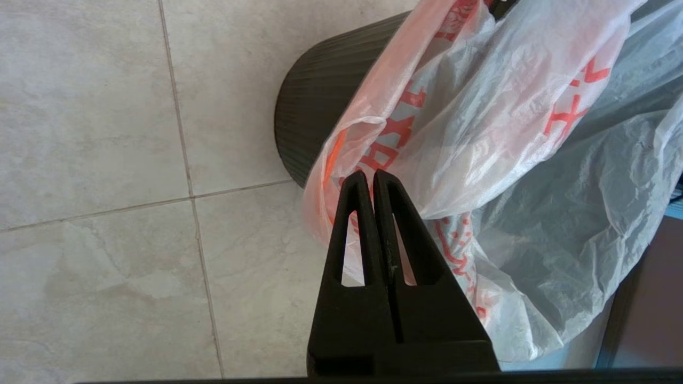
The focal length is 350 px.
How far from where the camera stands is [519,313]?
8.22 inches

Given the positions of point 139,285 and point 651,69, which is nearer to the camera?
point 651,69

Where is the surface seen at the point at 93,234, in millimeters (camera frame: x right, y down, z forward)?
(-233, 37, 323)

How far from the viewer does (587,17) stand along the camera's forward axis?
130 mm

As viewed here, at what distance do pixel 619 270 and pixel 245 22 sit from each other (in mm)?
386

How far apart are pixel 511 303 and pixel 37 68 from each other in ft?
1.276

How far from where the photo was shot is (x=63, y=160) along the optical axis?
11.74 inches

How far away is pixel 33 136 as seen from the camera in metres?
0.285

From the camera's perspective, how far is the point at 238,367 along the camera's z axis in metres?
0.436

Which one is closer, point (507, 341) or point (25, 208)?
point (507, 341)

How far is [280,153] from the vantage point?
377mm

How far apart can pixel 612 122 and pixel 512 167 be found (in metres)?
0.219

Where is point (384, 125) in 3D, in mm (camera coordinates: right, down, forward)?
(18, -30, 149)

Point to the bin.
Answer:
[315,123]

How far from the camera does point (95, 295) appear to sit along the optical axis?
13.25 inches

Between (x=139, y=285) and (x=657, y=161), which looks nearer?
(x=657, y=161)

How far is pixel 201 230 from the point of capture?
0.370m

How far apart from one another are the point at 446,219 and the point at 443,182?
0.016 meters
